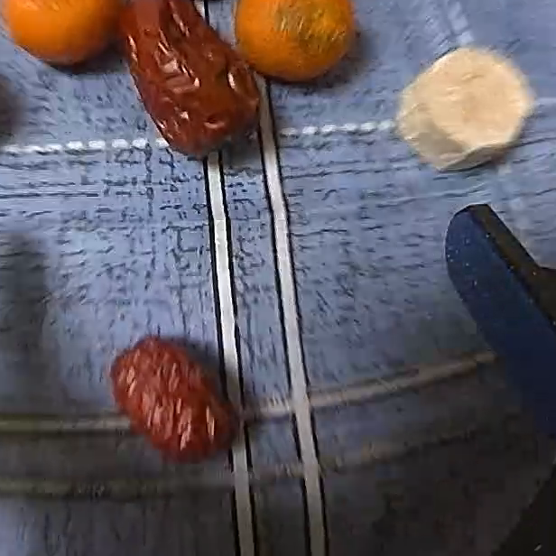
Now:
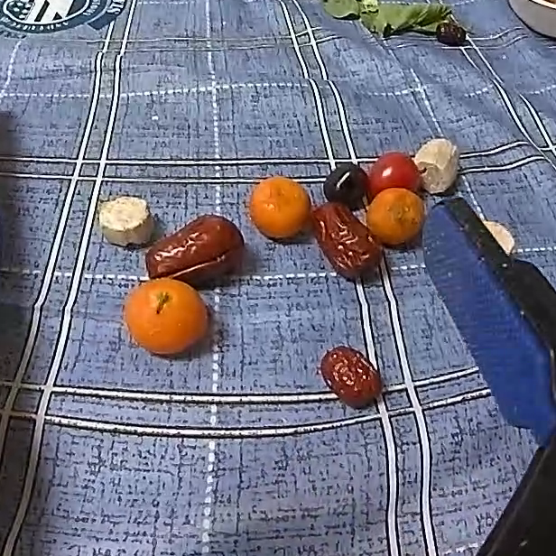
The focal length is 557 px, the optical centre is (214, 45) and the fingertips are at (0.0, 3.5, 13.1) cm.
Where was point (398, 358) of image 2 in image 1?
[283, 343]
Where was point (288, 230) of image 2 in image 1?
[74, 49]
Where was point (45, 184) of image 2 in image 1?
out of view
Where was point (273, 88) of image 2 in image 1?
out of view
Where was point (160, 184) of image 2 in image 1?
out of view
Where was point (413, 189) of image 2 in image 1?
out of view
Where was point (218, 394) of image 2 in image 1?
out of view
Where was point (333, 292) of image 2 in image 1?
[157, 187]
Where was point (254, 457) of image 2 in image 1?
out of view
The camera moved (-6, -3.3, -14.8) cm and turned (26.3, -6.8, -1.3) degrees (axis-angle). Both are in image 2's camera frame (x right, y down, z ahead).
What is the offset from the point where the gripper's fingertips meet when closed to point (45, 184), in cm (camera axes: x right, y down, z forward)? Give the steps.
Match in image 1: out of view, so can't triangulate
Estimated depth: about 31.4 cm
Right of the camera: about -10.1 cm
Down from the camera: about 8.3 cm
From the fingertips = (right, down, depth) - fingertips = (-10.1, 8.3, 31.4) - (0.0, 3.5, 13.1) = (-10.1, 4.8, 18.3) cm
Is that point where the fingertips would close? no
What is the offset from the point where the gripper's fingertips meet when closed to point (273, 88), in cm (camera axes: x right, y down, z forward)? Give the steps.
Match in image 1: out of view, so can't triangulate
Estimated depth: about 39.0 cm
Right of the camera = (x - centre x) * depth / focal length = (273 - 214) * 39.0 / 557 = 4.1 cm
Down from the camera = (y - centre y) * depth / focal length = (88 - 45) * 39.0 / 557 = 3.0 cm
From the fingertips = (right, down, depth) - fingertips = (4.1, 3.0, 39.0) - (0.0, 3.5, 13.1) = (4.1, -0.5, 25.9) cm
Is that point where the fingertips would close? no
